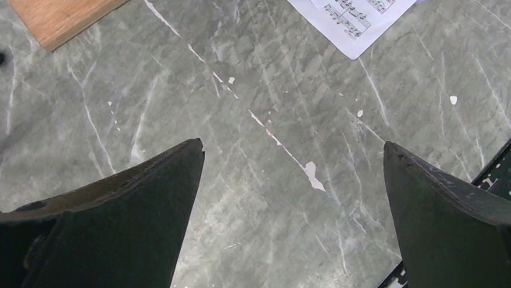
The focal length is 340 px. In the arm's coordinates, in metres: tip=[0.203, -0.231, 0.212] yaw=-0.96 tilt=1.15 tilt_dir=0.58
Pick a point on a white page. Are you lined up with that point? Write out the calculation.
White page: at (352, 19)
Where the gripper would land if it went straight down: (285, 176)
Gap right in the picture ≈ 0.072 m
Gap up in the picture ≈ 0.176 m
Picture right, in the arm's axes = (cos(yaw), sin(yaw)) = (cos(-0.96), sin(-0.96)) = (0.574, -0.819)
Picture up, in the arm's axes = (-sin(yaw), cos(yaw)) = (0.819, 0.574)
Move = gap right × picture right + gap up × picture up = 0.072 × (0.574, -0.819) + 0.176 × (0.819, 0.574) = (0.185, 0.042) m
Goal = tip + move = (0.203, -0.231) + (0.185, 0.042) = (0.388, -0.189) m
Distance to move = √(0.185² + 0.042²) = 0.190 m
Lined up (within 0.02 m)? 0.190 ≥ 0.02, so no
